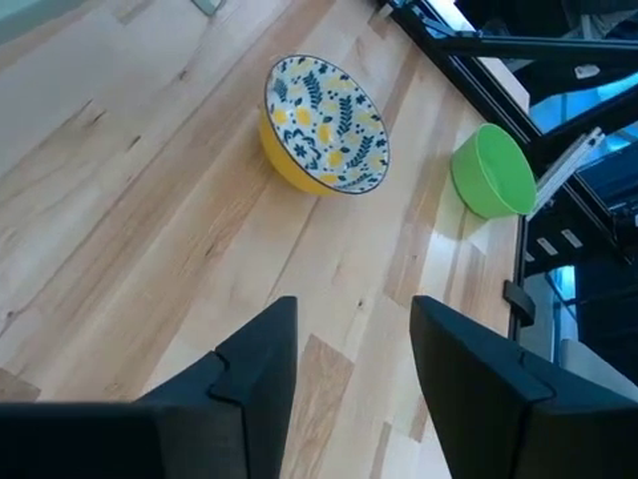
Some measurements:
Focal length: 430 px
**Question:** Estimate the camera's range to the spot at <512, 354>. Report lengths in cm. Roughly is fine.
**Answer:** Approximately 7cm.

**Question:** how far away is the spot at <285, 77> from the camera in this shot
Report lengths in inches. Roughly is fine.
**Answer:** Approximately 14in.

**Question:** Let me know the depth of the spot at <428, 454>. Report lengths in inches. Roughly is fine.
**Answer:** Approximately 14in.

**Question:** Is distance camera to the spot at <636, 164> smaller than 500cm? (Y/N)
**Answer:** Y.

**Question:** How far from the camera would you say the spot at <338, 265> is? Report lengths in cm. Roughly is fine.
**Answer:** Approximately 37cm.

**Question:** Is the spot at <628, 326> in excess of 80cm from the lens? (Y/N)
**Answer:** Y.

